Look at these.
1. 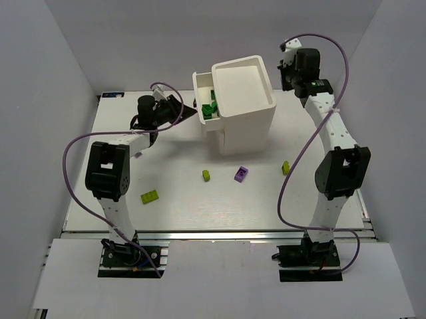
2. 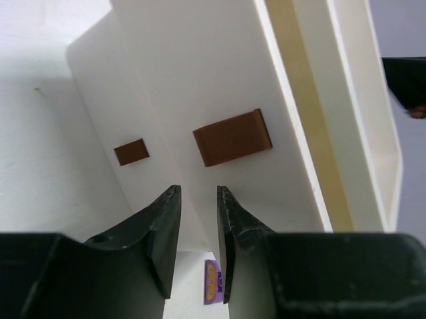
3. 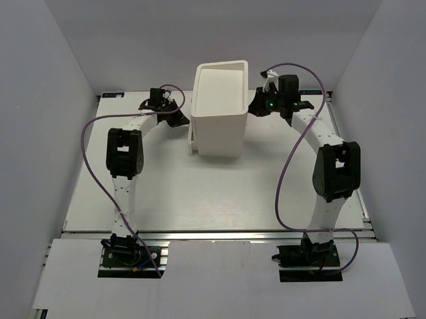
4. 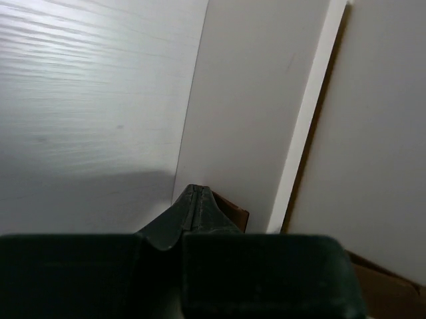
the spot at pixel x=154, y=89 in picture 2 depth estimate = 7.1 inches
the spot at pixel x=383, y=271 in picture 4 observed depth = 4.4 inches
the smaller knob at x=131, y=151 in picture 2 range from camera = 9.9 inches
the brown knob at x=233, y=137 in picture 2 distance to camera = 5.9 inches
